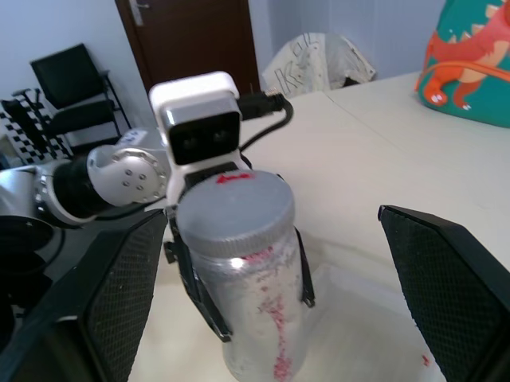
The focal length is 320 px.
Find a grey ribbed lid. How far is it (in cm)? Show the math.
Pixel: (234, 214)
Edges: (179, 230), (293, 196)
Span in pixels = sqrt((293 - 179)**2 + (230 - 196)**2) = 119 px
True span ~ 5.1 cm
Depth = focal length * true span / span in pixels = 320 * 5.1 / 119 = 13.7 cm
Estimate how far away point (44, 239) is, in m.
0.313
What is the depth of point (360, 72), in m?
1.205
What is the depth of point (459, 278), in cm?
6.6
